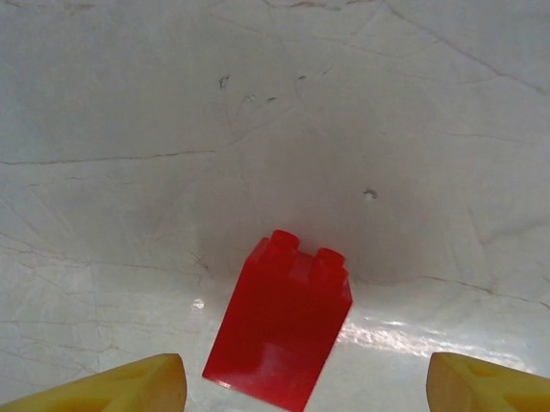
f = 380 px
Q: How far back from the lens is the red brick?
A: 104 millimeters
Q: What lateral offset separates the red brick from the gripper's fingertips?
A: left 7 millimeters
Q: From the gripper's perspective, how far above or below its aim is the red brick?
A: up 4 millimeters
